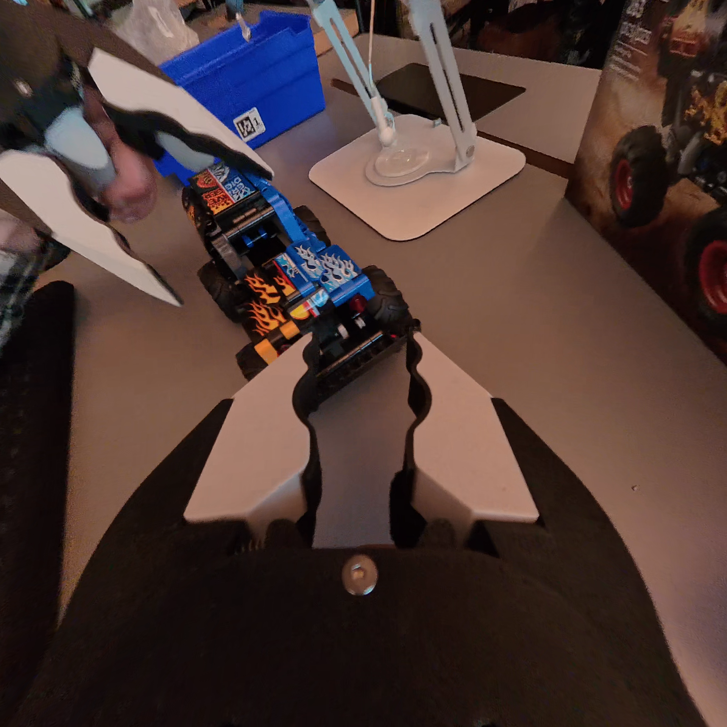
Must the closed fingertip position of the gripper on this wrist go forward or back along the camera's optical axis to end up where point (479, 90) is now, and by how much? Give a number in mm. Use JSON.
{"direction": "forward", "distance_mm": 255}

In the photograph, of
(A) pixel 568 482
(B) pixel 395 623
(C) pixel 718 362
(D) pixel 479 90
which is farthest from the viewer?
(D) pixel 479 90

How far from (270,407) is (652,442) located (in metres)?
0.197

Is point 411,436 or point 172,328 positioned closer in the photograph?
point 411,436

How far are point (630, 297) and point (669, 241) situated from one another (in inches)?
1.44

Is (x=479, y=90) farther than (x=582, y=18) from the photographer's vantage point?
No

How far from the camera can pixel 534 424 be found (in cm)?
18.1

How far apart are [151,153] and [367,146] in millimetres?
277

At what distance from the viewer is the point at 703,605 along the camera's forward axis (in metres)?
0.128

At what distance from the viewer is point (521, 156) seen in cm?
30.7

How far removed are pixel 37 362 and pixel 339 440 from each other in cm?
33.2

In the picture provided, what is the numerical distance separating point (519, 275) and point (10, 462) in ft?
1.421

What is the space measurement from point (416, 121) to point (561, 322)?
13.84 inches

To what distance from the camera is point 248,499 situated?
6.4 centimetres

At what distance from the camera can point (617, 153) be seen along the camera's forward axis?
0.668 ft

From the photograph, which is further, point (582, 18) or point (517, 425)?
point (582, 18)

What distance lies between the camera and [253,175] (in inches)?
7.93

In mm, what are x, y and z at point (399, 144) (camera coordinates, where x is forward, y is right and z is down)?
(377, 45, -271)

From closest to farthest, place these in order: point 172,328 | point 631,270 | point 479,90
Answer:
point 631,270 → point 172,328 → point 479,90

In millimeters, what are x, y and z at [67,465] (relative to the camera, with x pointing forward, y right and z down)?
(255, -247, 85)

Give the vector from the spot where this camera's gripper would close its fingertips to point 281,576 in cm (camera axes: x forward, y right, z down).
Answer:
(-10.3, -1.4, 4.9)

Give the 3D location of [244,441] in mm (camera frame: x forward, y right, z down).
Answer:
(78, -30, 20)

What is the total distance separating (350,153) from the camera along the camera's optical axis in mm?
402

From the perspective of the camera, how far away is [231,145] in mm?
188

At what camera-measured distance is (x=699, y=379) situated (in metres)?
0.171

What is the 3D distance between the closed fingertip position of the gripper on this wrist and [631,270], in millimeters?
206

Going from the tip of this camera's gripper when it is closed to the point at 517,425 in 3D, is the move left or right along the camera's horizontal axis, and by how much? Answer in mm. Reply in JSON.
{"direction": "right", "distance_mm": 42}
